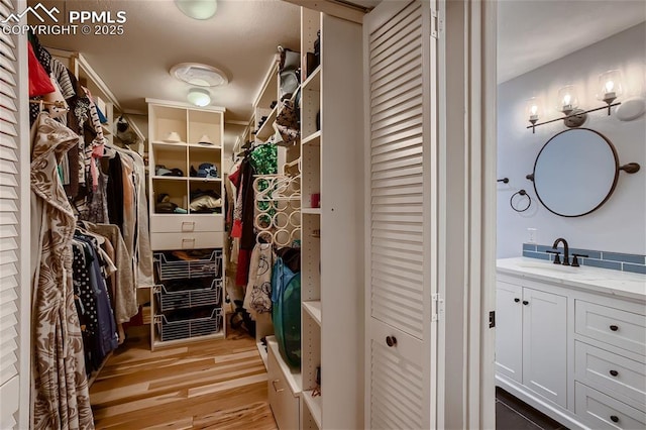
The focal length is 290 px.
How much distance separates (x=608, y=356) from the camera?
4.98 ft

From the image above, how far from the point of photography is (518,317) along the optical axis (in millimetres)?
1960

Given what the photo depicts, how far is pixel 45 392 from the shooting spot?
1.03 m

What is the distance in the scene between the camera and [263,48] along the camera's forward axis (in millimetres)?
2023

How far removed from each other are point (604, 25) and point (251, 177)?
250cm

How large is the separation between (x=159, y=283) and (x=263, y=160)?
5.41ft

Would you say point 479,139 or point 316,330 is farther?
point 316,330

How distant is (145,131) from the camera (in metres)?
3.43

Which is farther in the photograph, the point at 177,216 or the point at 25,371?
the point at 177,216

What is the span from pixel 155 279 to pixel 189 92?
5.97 feet

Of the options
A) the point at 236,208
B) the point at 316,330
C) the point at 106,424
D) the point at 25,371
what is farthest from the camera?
the point at 236,208

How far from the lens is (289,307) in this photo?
1636 mm

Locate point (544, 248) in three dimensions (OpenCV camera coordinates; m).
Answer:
(1.71, 0.26, 2.24)

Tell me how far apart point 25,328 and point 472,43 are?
1454 millimetres

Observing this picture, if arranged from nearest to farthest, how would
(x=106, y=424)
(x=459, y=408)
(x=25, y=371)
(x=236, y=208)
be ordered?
(x=25, y=371), (x=459, y=408), (x=106, y=424), (x=236, y=208)

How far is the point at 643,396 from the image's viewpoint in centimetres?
140

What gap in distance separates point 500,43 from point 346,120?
151 centimetres

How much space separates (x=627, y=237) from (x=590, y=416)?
1.07 metres

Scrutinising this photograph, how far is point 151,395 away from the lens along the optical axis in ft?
6.76

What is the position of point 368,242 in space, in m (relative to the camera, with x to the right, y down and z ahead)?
(0.18, 0.11, 1.11)

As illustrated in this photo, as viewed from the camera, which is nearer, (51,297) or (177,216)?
(51,297)

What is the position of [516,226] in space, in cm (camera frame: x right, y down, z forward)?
(162, 10, 243)

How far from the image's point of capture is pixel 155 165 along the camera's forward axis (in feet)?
9.99
